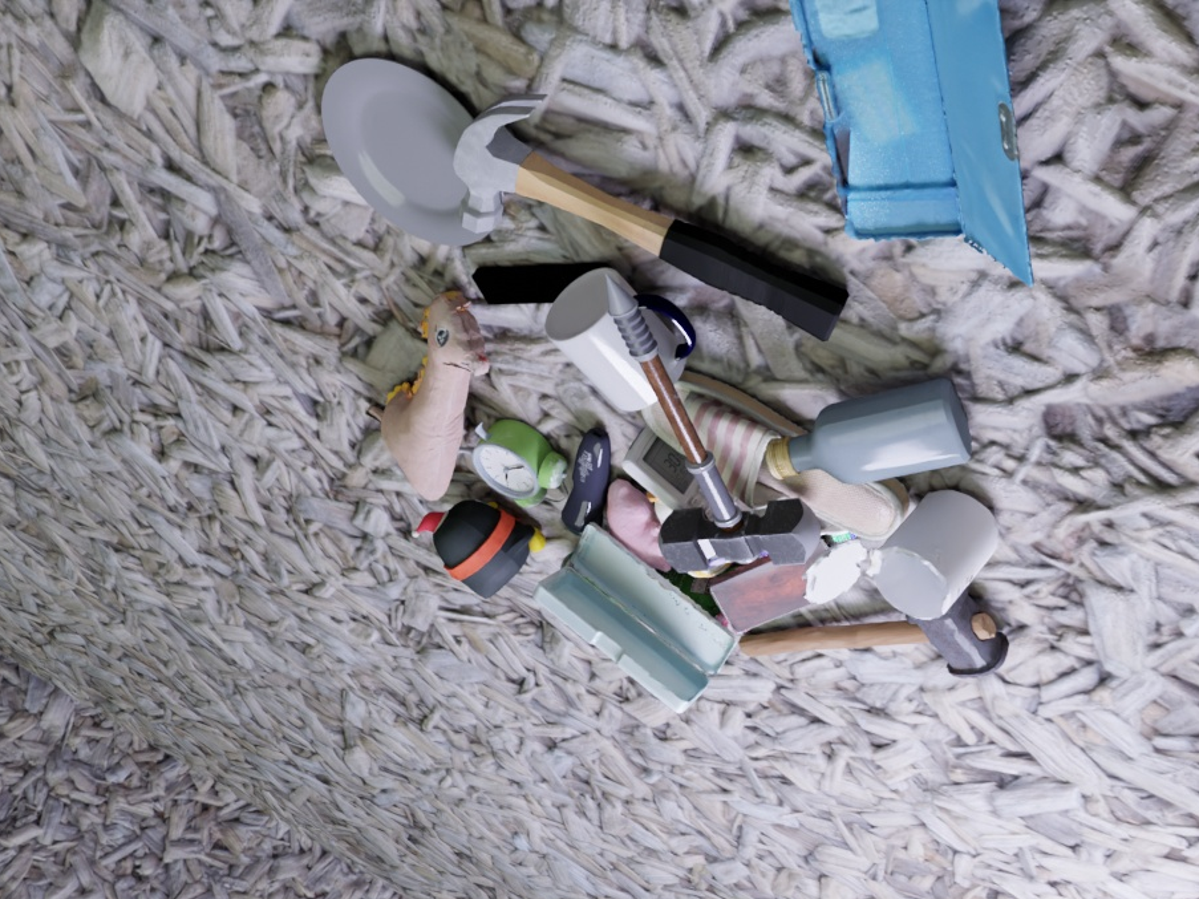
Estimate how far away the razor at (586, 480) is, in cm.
124.3
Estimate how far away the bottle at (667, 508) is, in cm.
120.6
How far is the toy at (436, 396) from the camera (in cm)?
123.2
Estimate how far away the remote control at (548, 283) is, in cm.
108.3
